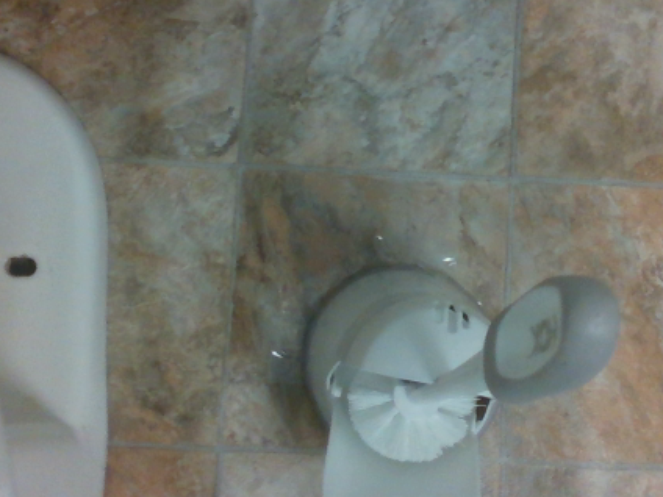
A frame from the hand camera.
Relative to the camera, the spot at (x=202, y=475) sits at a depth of 67.2 centimetres.
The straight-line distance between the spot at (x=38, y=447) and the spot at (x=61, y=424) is 3.9 centimetres.
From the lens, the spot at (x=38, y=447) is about 60.7 centimetres away.
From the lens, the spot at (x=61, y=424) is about 64.5 centimetres away.
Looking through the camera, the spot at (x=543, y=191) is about 69.0 centimetres away.
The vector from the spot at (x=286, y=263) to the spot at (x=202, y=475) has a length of 15.8 centimetres.
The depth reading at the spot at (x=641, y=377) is 68.4 centimetres.
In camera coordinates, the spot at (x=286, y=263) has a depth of 68.4 centimetres.
